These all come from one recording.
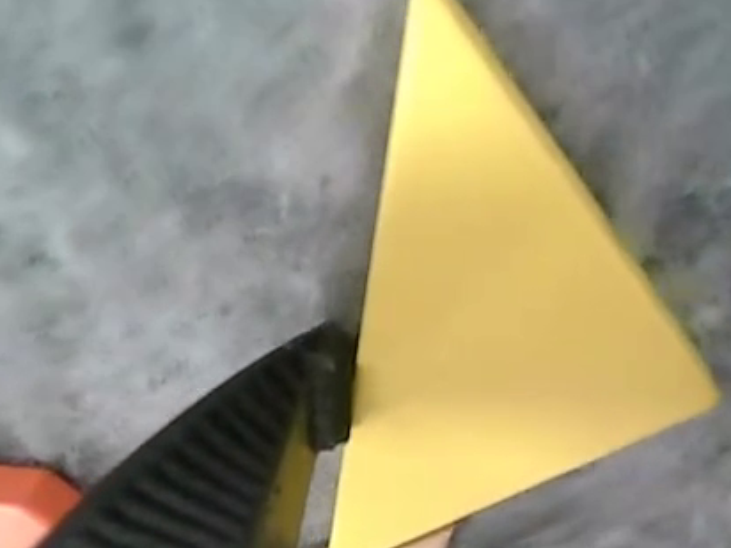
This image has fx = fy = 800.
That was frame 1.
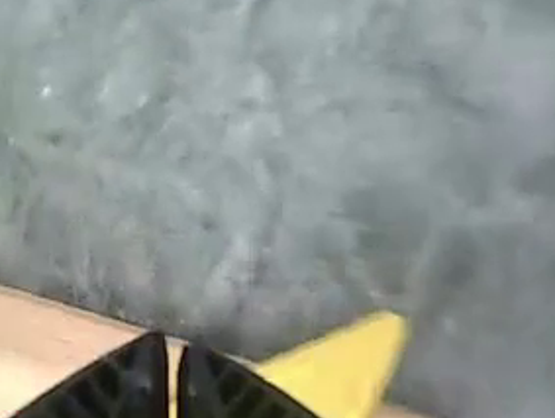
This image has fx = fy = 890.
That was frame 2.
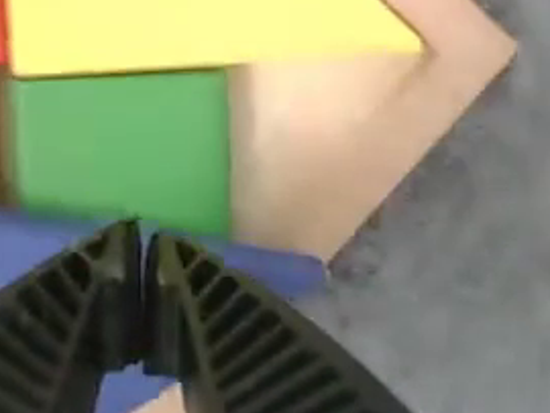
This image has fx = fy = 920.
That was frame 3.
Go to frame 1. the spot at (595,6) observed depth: 3.5 in.
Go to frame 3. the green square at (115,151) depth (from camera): 6.1 in.
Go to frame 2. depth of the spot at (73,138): 6.8 in.
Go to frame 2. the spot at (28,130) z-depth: 6.8 in.
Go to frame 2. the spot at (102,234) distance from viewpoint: 6.9 in.
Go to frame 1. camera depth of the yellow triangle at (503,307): 4.1 in.
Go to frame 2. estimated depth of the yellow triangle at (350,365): 6.6 in.
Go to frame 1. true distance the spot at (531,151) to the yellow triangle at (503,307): 0.9 in.
